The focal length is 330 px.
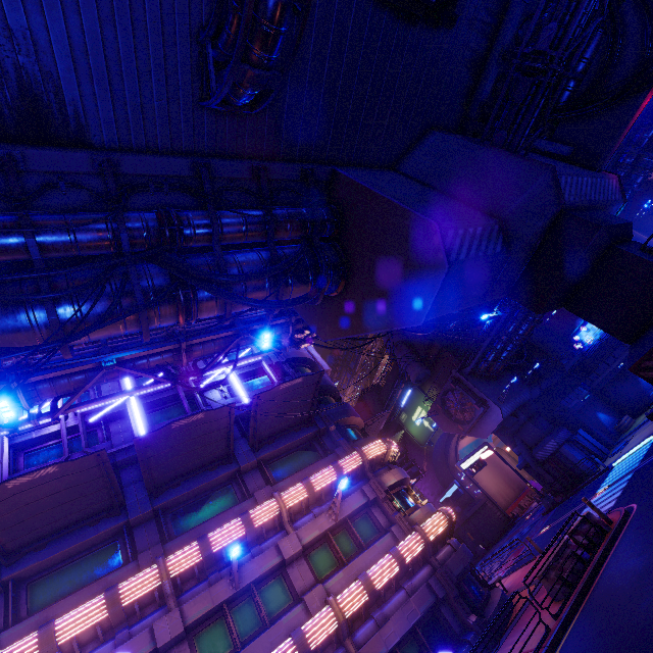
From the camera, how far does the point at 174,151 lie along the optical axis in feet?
25.3

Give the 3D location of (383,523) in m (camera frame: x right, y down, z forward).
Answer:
(2.85, 9.95, 16.45)

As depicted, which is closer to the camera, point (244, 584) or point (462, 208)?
point (462, 208)

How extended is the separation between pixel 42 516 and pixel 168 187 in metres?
13.4

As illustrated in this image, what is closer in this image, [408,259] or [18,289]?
[18,289]

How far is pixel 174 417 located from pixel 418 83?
1958 cm

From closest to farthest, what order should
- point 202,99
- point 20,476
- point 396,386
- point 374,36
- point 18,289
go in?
point 18,289 → point 202,99 → point 374,36 → point 20,476 → point 396,386

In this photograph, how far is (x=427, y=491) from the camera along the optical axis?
47.6 m

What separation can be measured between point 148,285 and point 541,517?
3802 centimetres

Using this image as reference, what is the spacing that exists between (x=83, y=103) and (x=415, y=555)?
1942 centimetres

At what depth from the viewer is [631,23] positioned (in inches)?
393

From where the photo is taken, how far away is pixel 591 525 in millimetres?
13883

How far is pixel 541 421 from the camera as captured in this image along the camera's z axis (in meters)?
31.5

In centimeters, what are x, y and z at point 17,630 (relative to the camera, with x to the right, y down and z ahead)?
(-1039, 1022, 1099)

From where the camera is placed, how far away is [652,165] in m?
21.1

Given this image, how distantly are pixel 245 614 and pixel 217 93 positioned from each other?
17.4 m

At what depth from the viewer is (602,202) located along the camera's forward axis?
10.9 metres

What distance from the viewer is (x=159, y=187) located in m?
7.69

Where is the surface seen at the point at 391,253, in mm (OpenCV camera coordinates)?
(1755, -1976, 8844)

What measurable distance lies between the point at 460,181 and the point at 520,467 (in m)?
34.9

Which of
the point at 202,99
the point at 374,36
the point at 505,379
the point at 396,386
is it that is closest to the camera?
the point at 202,99

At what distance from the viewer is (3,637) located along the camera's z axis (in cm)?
1080

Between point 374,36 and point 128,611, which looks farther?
point 128,611
